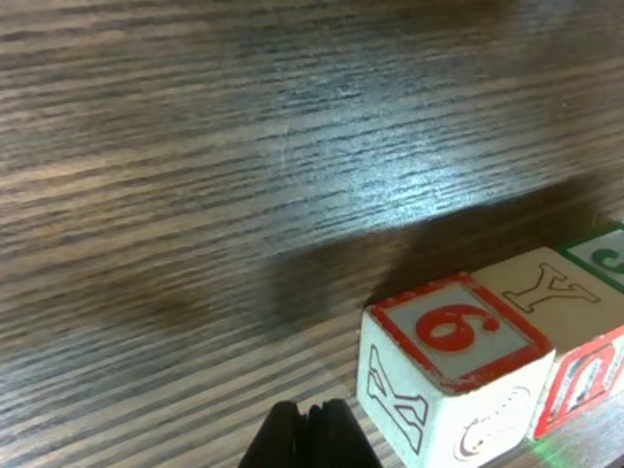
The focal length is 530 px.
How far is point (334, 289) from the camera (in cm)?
10.7
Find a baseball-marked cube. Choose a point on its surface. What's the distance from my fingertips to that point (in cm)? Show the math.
Where the fingertips would meet: pixel (309, 429), depth ≈ 9.5 cm
Baseball-marked cube: pixel (453, 354), depth ≈ 10.1 cm
Ahead = object depth − fingertip depth = 10.1 − 9.5 = 0.6 cm
Right of the fingertips ≈ 2.8 cm
Down from the fingertips ≈ -1.2 cm
Straight-line distance = √(ahead² + right² + down²) = √(0.6² + 2.8² + (-1.2)²) = 3.1 cm
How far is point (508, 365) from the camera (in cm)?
9.8
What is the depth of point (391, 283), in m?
0.115
